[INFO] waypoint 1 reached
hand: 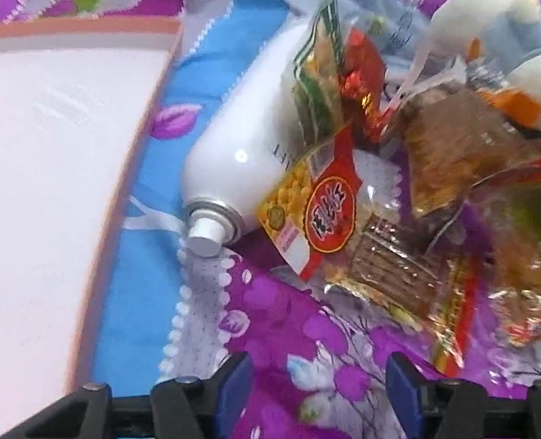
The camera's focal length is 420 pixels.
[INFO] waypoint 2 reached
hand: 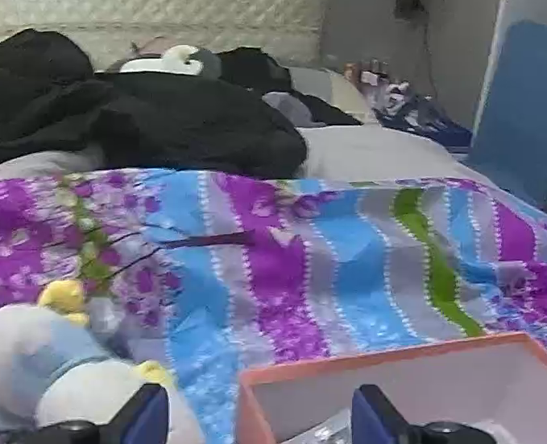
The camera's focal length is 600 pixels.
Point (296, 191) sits 81.0cm from the camera.
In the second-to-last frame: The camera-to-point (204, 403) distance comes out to 9.6cm.
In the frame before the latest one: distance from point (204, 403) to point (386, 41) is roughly 36.4cm
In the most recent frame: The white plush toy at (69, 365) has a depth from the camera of 44.9cm.
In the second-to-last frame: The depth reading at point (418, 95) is 24.6cm.
